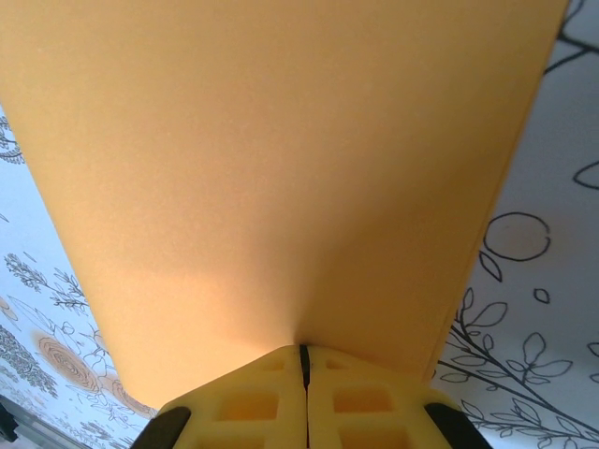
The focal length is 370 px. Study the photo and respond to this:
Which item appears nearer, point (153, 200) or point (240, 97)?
point (240, 97)

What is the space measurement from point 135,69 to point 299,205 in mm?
40

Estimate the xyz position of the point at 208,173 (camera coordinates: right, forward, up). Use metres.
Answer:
(-0.019, 0.074, 0.010)

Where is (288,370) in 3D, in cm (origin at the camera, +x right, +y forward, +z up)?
(-0.3, 7.5, -3.0)

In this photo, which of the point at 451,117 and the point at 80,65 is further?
the point at 80,65

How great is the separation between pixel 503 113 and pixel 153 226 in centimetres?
7.7

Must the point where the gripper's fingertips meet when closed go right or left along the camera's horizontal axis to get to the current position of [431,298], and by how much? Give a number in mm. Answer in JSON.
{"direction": "right", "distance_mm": 23}

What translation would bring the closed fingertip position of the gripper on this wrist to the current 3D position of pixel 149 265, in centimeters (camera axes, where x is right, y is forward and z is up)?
(-4.2, 0.4, 2.5)

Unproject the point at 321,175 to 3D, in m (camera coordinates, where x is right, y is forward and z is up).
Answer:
(0.003, 0.063, 0.008)

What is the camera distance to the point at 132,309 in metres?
0.113

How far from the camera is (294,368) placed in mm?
76

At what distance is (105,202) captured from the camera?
0.301 ft

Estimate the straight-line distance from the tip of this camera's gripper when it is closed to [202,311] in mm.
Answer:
31

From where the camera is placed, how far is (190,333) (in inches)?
4.16

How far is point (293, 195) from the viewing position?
2.66 inches

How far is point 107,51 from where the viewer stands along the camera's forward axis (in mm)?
69

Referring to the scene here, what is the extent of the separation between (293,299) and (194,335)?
41mm

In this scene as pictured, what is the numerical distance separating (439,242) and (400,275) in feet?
0.033

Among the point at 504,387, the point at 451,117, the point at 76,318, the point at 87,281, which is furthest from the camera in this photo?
the point at 76,318

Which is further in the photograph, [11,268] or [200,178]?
[11,268]

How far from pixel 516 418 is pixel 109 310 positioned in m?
0.118

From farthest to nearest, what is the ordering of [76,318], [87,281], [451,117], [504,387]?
[76,318], [87,281], [504,387], [451,117]

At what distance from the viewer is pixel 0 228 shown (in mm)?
129

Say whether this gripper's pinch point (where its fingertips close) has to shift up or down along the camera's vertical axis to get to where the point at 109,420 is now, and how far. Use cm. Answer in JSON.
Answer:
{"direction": "down", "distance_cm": 7.2}

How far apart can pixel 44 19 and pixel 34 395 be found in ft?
0.858

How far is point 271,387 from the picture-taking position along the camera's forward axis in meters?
0.070

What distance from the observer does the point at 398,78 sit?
0.166 ft
